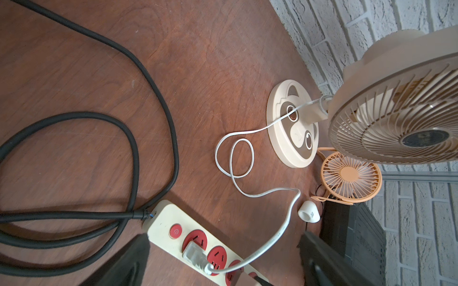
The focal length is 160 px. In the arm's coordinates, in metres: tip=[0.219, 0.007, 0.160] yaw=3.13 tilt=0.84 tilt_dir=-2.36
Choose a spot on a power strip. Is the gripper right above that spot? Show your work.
Power strip: at (161, 223)
Going straight down, the gripper lands at: (157, 197)
Gap right in the image ≈ 0.000 m
Gap up in the image ≈ -0.026 m
Image right, in the arm's axes = (cos(yaw), sin(yaw)) = (cos(3.13), sin(3.13)) = (-1.000, 0.012)
Image up, in the arm's axes = (-sin(yaw), cos(yaw)) = (-0.012, -1.000)
Move = gap right * image right + gap up * image up = 0.000 * (-1.000, 0.012) + (-0.026) * (-0.012, -1.000) = (0.000, 0.026) m
Goal = tip + move = (0.219, 0.007) + (0.000, 0.026) = (0.219, 0.033) m
Length of the move = sqrt(0.000^2 + 0.026^2) = 0.026 m
Lined up (within 0.02 m)? 0.026 >= 0.02, so no
